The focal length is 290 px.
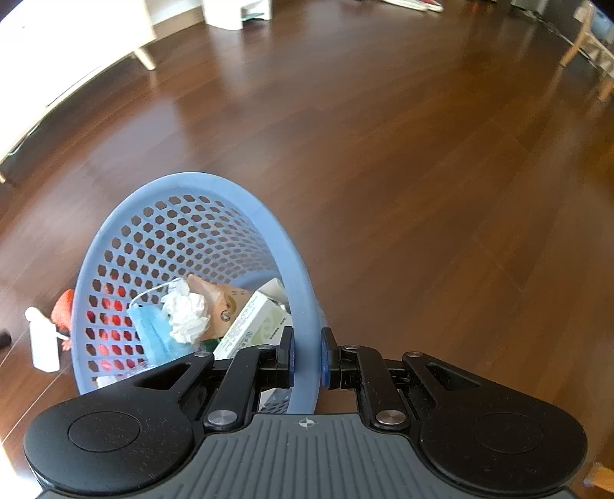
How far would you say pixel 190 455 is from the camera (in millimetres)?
44

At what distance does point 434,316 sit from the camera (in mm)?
353

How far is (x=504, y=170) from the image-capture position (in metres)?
0.447

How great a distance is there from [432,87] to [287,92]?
0.348 m

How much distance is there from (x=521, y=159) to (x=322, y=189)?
1.543 feet

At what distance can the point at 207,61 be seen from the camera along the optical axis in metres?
0.570

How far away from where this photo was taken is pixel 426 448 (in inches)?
1.78

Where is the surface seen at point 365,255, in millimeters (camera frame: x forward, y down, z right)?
(384, -23, 73)

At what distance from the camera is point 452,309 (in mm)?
356

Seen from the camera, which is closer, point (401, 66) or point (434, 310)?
point (434, 310)

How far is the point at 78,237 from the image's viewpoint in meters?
0.390

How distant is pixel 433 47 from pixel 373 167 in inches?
25.50

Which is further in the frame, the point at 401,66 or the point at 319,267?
the point at 401,66

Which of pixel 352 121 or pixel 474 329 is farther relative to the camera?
pixel 352 121

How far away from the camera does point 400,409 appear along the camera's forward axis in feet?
0.198

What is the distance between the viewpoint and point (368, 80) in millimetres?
529

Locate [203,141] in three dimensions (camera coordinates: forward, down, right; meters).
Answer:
(0.451, -0.238, -0.194)

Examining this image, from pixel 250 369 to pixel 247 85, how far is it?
62.9 cm

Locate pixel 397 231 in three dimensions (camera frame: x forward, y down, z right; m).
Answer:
(0.397, -0.060, 0.125)

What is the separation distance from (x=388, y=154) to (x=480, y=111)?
33.9 cm

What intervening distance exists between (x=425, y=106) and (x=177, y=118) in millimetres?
523
